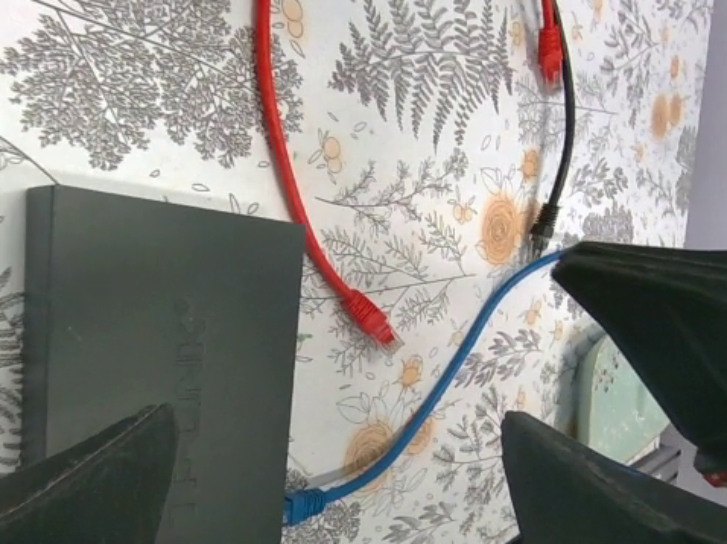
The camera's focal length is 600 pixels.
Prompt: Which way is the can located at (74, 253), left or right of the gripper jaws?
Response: I'd need a view that shows the can, and this one doesn't.

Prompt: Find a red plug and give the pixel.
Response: (371, 318)

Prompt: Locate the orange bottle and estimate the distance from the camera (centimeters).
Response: I can't answer that: there isn't an orange bottle in the photo.

